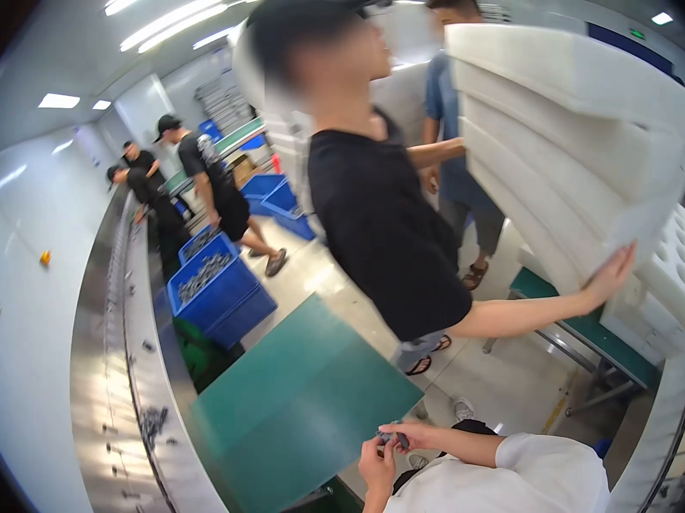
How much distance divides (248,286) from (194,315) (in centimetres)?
41.9

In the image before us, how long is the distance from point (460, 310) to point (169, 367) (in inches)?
53.90

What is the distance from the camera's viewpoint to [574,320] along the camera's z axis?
61.9cm

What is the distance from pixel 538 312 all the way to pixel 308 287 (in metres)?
1.659

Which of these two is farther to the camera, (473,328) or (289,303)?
(289,303)

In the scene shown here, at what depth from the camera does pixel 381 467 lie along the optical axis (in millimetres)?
406

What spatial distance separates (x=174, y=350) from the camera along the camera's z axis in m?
1.139

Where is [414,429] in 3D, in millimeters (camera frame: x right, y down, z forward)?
(144, 359, 442)

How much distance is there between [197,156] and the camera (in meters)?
1.346

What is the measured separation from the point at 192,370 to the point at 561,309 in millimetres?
2157

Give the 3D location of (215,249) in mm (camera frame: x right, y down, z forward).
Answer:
(-908, -55, 1729)

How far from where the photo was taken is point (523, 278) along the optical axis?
0.802 m

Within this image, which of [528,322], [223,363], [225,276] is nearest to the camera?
[528,322]

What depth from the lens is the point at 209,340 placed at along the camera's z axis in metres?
1.622

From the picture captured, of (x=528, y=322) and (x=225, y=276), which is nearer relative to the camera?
(x=528, y=322)

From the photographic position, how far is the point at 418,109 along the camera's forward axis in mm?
1090

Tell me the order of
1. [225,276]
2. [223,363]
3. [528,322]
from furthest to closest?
[223,363] → [225,276] → [528,322]

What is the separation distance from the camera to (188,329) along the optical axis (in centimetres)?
150.4

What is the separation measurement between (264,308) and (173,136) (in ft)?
4.408

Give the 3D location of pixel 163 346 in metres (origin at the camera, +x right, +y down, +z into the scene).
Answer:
(-0.988, 0.479, 1.139)

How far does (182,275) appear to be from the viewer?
161.3cm

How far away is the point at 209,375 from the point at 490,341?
6.555 feet
